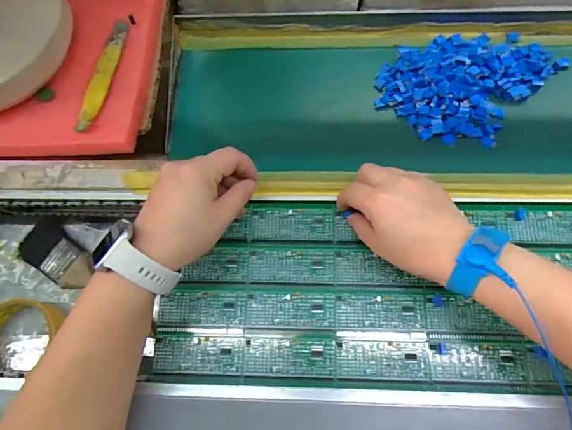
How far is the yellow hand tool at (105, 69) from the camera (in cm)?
41.5
